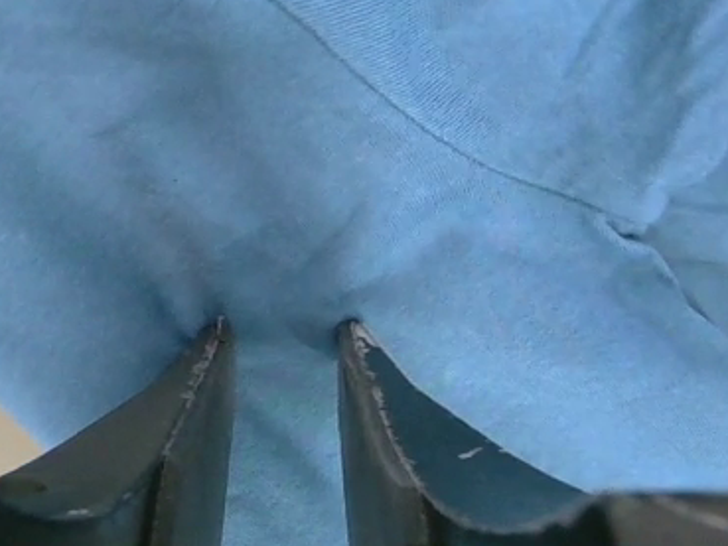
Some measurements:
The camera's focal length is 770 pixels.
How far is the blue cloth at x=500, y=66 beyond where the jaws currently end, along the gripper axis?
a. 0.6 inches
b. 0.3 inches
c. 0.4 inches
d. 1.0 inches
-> d
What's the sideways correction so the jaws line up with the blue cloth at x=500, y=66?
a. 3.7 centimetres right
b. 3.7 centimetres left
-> a
